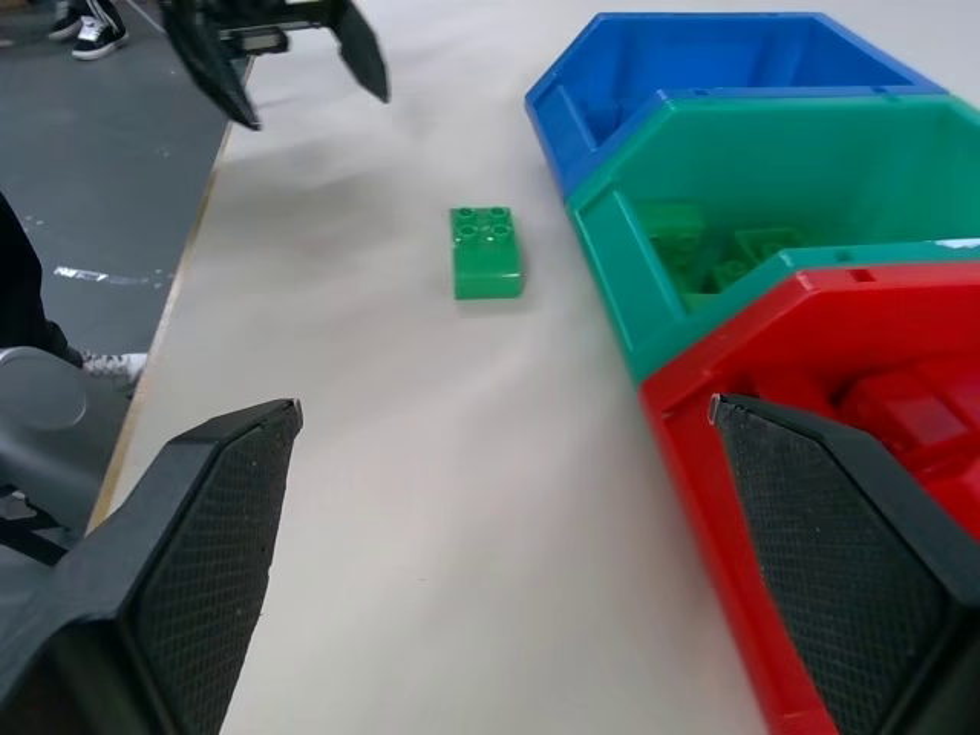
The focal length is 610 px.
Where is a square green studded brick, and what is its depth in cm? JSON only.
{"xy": [487, 271], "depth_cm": 28.2}
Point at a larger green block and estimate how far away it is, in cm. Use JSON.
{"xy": [899, 169], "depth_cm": 28.3}
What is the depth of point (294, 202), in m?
0.340
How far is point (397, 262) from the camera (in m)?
0.306
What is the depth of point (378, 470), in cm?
22.1
